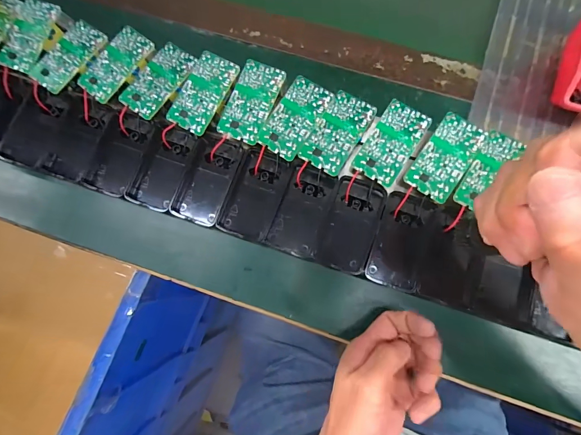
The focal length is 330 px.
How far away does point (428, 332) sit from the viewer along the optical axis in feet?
0.916

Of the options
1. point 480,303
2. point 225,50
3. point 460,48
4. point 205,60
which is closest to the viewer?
point 480,303

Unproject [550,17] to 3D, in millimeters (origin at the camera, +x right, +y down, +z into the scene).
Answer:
(300, -232, 371)

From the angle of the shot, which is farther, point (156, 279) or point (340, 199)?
point (156, 279)

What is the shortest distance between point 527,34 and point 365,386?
0.417 metres

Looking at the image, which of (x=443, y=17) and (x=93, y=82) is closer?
(x=93, y=82)

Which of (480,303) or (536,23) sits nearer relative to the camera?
(480,303)

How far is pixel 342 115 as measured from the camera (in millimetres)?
297

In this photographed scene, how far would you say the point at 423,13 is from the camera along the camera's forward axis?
1.306 ft

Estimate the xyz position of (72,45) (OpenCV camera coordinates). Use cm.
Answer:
(-20.6, -16.3, 31.5)

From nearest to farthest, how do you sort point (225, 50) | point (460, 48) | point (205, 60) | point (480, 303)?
point (480, 303) → point (205, 60) → point (225, 50) → point (460, 48)

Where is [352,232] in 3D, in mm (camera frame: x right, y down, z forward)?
(57, 13, 301)

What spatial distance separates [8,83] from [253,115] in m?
0.243

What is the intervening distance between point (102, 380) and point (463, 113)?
49.5 centimetres

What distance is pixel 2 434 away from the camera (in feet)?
1.142

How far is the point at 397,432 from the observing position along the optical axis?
0.287 m

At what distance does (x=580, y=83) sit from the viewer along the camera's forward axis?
1.157 feet

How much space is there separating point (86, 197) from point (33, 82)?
0.418ft

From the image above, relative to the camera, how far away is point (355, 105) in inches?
11.73

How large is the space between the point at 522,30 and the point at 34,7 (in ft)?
1.692

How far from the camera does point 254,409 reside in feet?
1.588

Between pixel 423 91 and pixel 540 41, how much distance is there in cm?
14.5

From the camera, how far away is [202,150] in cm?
31.7
